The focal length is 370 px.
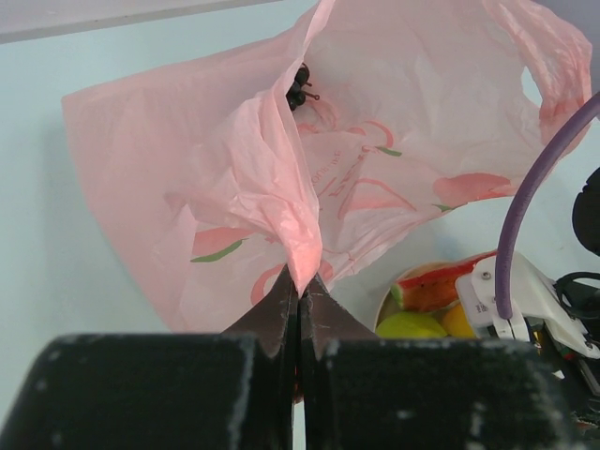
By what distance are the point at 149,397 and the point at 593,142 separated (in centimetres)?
77.6

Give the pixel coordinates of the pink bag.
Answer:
(187, 169)

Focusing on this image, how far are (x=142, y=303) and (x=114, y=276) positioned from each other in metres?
0.040

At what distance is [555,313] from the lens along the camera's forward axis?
7.98 inches

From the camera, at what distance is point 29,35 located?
0.454 m

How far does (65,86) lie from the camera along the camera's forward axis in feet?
1.423

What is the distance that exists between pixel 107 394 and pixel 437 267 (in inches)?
15.62

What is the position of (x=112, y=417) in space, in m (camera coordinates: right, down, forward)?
(-0.016, 0.016, 0.030)

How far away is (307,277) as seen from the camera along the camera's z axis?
4.66 inches

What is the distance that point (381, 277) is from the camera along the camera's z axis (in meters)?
0.424

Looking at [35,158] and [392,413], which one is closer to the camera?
[392,413]

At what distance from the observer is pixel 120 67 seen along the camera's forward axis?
46.1 cm

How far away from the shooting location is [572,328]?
0.206 metres

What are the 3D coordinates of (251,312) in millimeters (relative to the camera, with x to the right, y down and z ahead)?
(-12, 22, 95)

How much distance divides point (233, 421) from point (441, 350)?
0.78 inches

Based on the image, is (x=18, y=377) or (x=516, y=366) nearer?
(x=516, y=366)

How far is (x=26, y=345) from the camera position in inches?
12.75

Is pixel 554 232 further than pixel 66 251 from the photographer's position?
Yes
